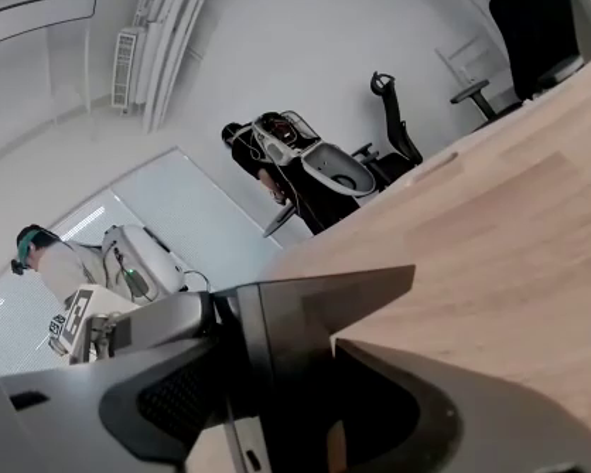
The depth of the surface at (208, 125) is 2.37 metres.
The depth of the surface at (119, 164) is 1.96 metres.
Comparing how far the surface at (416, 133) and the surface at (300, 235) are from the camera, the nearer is the surface at (416, 133).
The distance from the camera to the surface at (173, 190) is 2.31 metres.
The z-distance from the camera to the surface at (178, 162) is 2.46 metres.
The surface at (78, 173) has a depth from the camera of 1.63 metres.
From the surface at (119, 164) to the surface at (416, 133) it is 3.11 metres.
